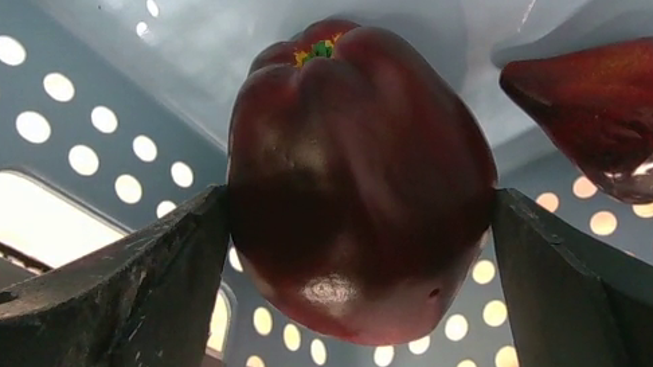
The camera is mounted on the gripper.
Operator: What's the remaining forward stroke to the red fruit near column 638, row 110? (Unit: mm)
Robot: Around 11mm
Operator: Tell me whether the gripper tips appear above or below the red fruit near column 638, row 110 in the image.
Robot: Below
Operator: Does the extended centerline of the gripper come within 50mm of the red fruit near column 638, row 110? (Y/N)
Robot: N
